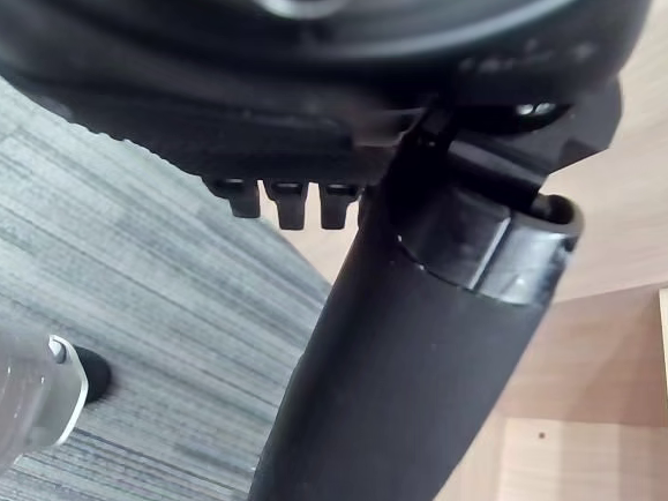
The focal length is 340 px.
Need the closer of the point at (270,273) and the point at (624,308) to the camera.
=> point at (624,308)
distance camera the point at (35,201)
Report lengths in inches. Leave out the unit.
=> 17.9
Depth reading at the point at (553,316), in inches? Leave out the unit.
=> 15.3
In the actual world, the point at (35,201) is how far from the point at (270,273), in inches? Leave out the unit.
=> 12.6
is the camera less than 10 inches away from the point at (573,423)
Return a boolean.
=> False
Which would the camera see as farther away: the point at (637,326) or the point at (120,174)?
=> point at (120,174)
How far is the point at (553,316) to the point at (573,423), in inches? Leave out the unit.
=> 14.2
